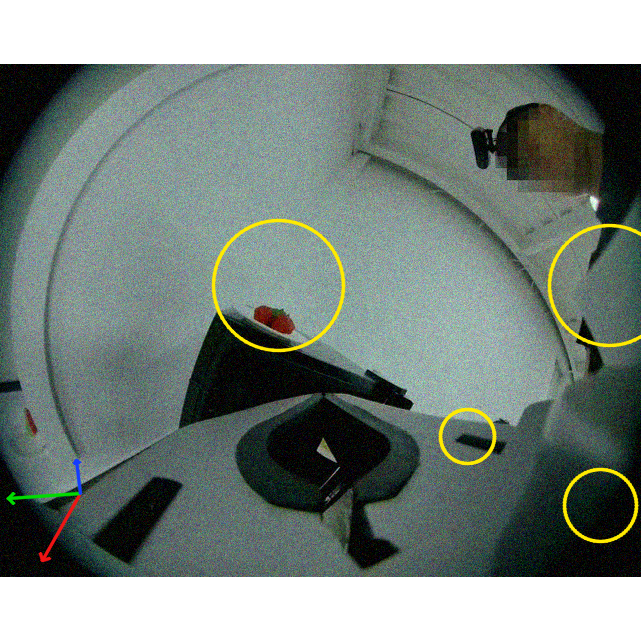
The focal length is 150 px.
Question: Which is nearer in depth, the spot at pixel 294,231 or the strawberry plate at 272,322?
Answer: the strawberry plate at 272,322

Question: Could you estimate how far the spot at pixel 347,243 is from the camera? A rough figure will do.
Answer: 39 inches

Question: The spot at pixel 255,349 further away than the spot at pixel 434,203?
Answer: no

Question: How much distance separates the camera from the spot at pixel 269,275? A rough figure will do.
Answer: 34 inches

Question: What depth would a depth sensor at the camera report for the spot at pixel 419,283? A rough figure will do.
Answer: 38 inches

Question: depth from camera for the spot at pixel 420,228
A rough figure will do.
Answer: 40 inches

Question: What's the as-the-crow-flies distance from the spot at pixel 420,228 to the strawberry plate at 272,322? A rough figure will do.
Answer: 55 inches

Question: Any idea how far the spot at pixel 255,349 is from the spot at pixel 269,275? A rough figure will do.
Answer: 30 inches

